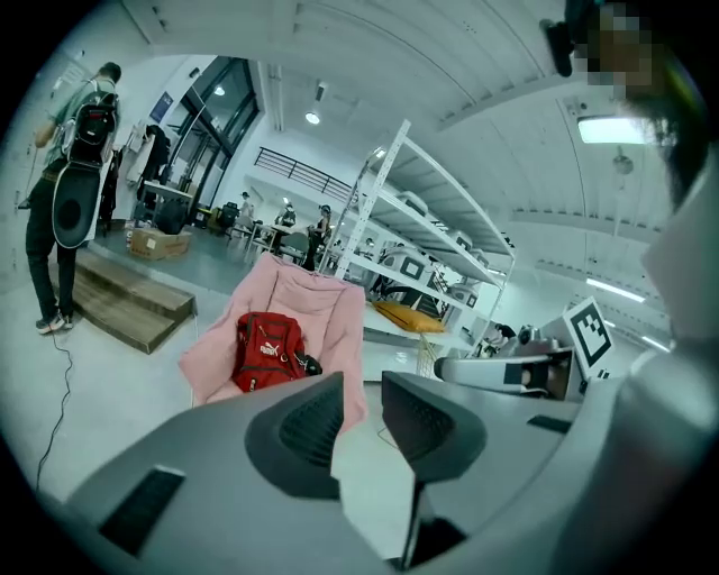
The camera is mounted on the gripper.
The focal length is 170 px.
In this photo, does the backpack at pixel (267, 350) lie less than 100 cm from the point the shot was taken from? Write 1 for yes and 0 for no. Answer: 1
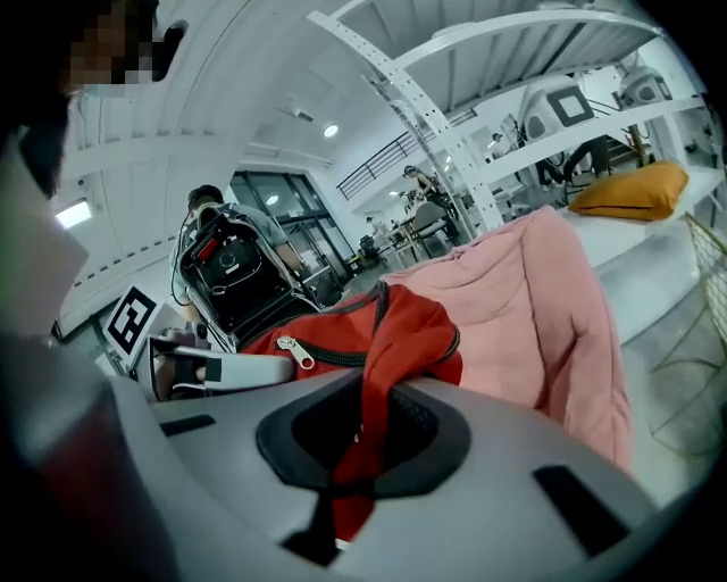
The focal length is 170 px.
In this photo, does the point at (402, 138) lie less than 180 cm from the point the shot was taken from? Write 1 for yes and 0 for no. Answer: 0
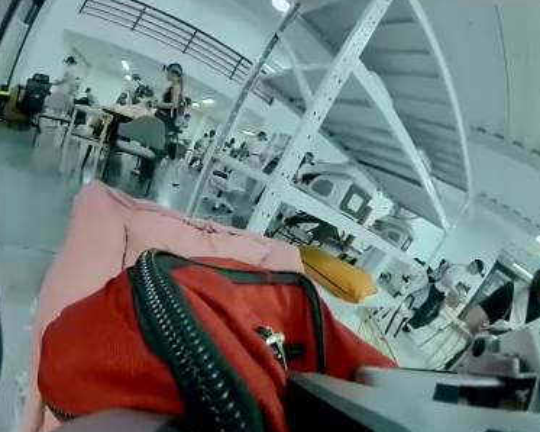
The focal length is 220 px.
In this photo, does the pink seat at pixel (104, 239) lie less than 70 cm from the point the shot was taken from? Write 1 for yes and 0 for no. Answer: 1
